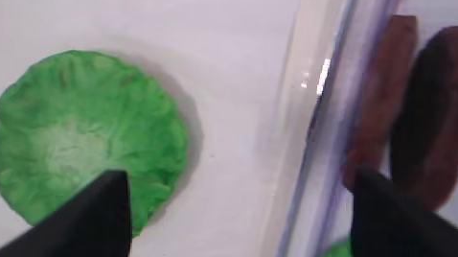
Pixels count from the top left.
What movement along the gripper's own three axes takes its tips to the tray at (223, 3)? Move 1.0 centimeters to the left, 2.0 centimeters up and 18.5 centimeters forward.
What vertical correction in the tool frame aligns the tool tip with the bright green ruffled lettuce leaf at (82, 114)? The gripper's vertical error to the bright green ruffled lettuce leaf at (82, 114), expressed in its own frame, is 4.2 centimeters down.
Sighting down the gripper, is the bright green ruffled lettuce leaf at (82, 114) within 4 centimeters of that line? Nope
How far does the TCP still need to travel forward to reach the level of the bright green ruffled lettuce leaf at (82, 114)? Roughly 15.7 centimeters.
